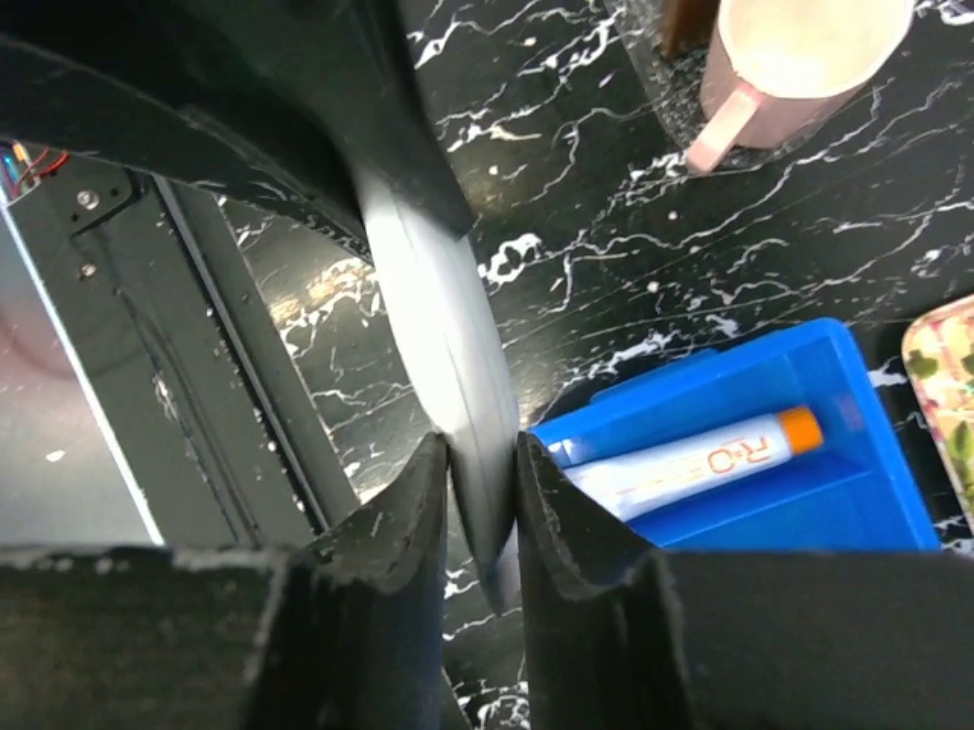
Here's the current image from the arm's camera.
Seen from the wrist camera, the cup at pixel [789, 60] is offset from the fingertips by 5.6 inches to the right.
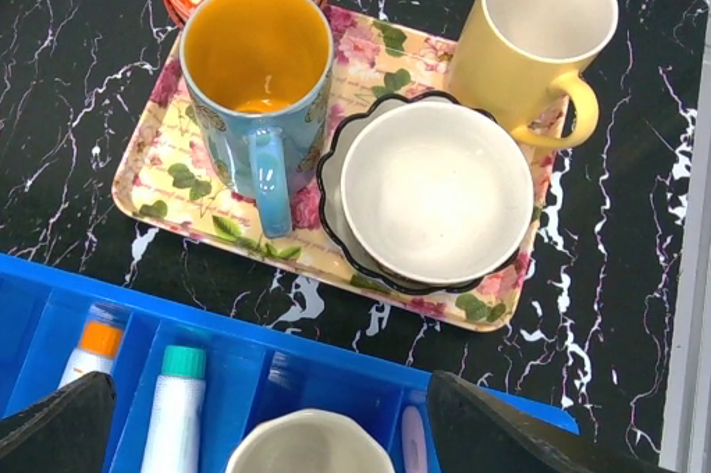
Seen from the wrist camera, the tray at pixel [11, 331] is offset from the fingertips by 6.6 inches to the left.
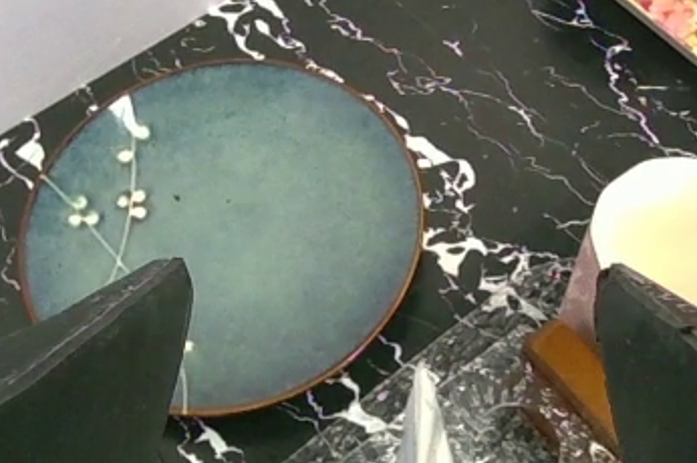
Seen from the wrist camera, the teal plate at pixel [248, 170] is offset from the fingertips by 3.3 inches to the left.
